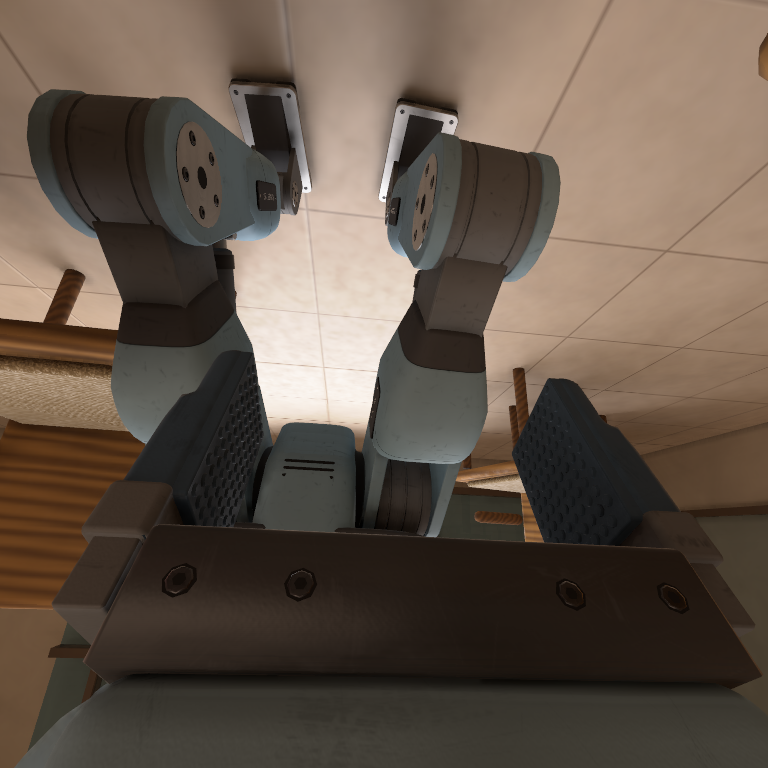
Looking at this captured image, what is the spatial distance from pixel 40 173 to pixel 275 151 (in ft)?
1.781

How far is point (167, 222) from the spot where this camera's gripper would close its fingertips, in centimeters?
34.1

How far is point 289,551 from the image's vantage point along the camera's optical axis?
6.1 centimetres

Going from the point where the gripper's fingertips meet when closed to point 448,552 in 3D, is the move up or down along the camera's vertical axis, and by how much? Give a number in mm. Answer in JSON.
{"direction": "down", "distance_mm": 20}

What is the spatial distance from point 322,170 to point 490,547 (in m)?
0.965

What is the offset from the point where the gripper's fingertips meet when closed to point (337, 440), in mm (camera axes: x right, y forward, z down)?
(-80, 473, 83)

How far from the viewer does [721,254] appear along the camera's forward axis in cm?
105.3

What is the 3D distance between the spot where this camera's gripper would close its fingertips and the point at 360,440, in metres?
3.262

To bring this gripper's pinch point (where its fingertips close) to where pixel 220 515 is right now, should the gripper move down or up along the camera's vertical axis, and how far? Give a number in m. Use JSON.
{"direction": "down", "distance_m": 0.026}

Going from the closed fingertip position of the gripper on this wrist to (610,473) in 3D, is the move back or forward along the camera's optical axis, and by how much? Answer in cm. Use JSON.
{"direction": "back", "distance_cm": 3.9}

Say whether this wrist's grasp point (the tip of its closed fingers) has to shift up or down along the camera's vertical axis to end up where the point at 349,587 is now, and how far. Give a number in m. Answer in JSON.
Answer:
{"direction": "down", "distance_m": 0.023}

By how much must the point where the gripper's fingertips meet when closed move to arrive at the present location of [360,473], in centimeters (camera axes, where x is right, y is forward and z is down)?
(-4.2, 46.2, 13.3)

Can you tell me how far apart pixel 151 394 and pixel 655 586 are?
0.474m

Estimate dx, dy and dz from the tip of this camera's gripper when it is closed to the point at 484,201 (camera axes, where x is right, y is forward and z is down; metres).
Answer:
(0.088, 0.213, -0.176)

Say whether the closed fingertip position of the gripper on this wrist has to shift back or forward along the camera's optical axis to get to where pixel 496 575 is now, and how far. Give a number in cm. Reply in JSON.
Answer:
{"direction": "back", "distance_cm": 6.9}

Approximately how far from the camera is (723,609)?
6.9 cm

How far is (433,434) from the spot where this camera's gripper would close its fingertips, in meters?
0.337

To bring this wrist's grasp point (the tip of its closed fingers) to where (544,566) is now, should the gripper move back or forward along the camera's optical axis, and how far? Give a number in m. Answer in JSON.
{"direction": "back", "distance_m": 0.067}

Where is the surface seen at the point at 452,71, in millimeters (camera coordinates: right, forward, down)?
(122, 668, -558)

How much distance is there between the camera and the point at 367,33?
623 mm
